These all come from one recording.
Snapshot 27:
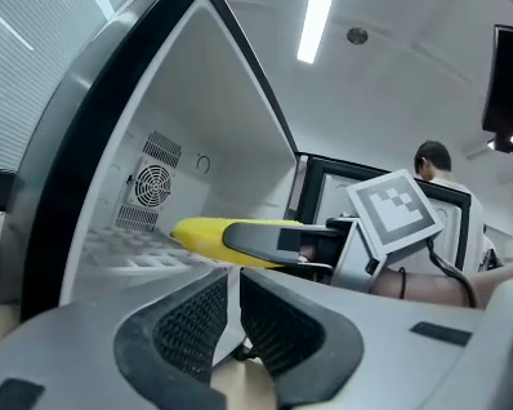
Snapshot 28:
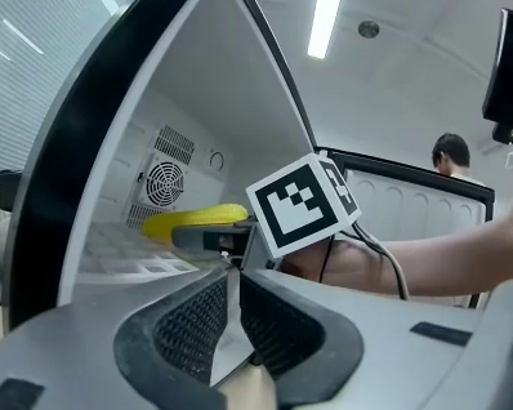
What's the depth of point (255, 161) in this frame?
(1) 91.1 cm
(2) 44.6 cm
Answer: (2) 44.6 cm
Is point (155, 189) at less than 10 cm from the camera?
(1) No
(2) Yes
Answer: (1) No
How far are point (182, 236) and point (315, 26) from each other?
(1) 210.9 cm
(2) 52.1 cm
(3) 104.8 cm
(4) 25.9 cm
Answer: (1) 210.9 cm
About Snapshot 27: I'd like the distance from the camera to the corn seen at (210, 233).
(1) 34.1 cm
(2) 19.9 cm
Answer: (2) 19.9 cm
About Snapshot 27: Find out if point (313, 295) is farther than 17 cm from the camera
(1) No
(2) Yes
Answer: (1) No
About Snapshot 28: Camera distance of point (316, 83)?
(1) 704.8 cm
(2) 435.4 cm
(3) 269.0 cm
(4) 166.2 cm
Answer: (3) 269.0 cm
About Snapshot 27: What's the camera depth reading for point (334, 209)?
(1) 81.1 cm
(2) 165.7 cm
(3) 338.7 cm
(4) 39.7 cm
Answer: (4) 39.7 cm
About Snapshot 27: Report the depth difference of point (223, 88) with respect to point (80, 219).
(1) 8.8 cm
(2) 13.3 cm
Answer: (2) 13.3 cm
